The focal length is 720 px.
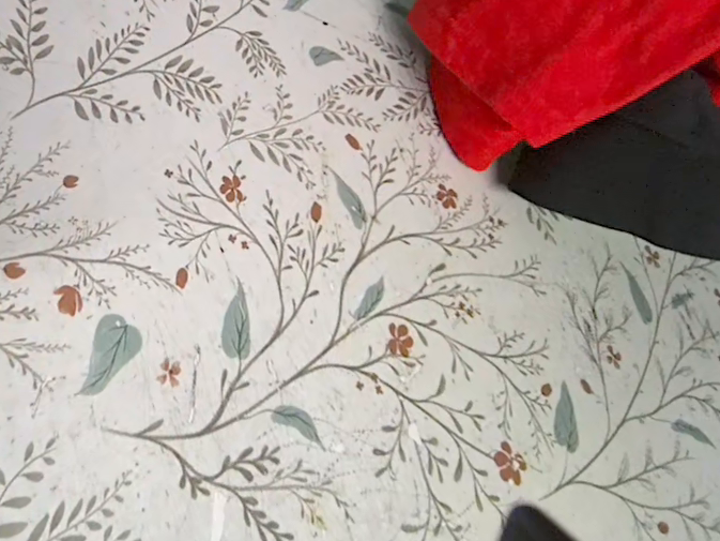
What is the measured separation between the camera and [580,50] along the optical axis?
15.12 inches

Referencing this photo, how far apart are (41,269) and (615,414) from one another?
32.4 cm

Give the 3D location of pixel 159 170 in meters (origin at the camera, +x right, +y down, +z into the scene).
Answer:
(-0.088, -0.040, 0.310)

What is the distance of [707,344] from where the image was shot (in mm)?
538

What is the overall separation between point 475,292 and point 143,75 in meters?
0.205

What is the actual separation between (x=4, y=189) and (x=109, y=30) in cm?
9.4

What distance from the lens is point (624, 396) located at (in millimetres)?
471

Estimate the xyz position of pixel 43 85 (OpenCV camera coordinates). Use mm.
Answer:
(-134, -73, 281)

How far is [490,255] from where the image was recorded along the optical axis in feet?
1.430

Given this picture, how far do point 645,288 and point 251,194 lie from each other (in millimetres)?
278

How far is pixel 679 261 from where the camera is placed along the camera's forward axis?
551mm

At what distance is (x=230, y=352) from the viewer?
12.30 inches

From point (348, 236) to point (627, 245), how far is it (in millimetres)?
218

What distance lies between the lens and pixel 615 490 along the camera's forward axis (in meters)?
0.444

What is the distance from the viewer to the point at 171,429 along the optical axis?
286 mm

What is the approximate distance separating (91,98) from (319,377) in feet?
0.503

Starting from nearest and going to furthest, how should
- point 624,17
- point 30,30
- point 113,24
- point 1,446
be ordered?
point 1,446
point 30,30
point 113,24
point 624,17

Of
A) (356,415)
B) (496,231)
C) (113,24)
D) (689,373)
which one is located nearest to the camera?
(113,24)

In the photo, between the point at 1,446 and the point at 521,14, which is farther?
the point at 521,14

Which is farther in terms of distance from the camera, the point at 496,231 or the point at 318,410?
the point at 496,231

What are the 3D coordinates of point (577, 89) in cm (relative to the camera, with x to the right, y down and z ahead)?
(9.9, -8.5, 38.9)

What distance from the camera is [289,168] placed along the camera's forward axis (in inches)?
14.18
